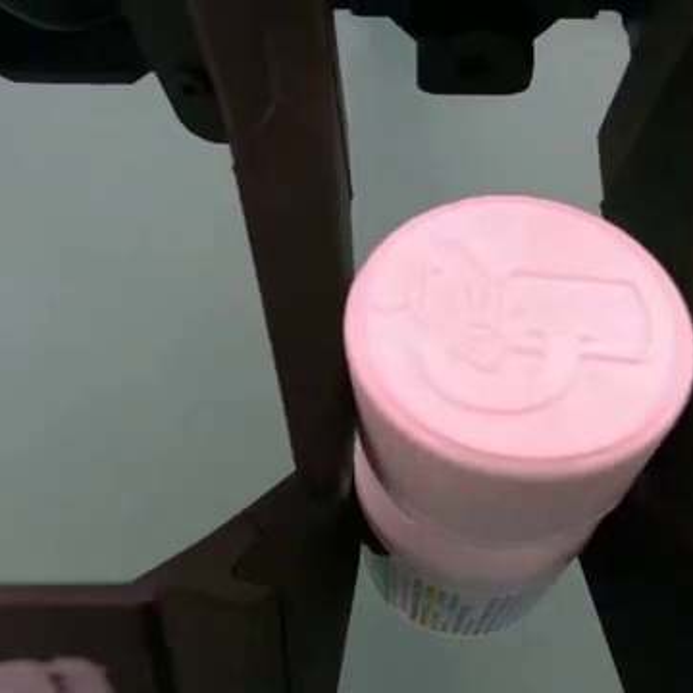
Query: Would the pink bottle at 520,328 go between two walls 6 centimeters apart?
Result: Yes
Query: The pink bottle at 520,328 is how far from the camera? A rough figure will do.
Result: About 6 centimeters
